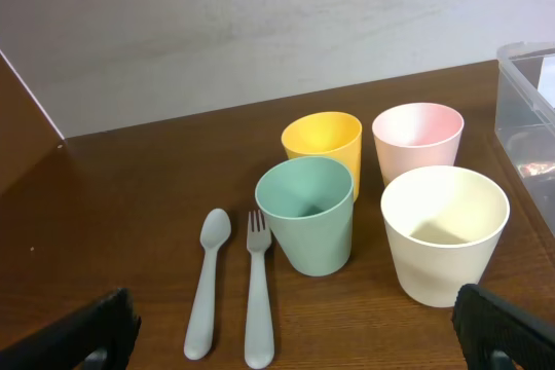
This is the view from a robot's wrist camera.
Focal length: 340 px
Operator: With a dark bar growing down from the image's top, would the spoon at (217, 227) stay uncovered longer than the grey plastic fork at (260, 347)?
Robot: no
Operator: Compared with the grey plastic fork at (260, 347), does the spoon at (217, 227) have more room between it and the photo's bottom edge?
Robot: yes
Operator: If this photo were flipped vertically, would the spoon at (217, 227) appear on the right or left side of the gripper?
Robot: left
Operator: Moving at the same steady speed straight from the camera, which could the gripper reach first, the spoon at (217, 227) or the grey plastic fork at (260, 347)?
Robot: the grey plastic fork
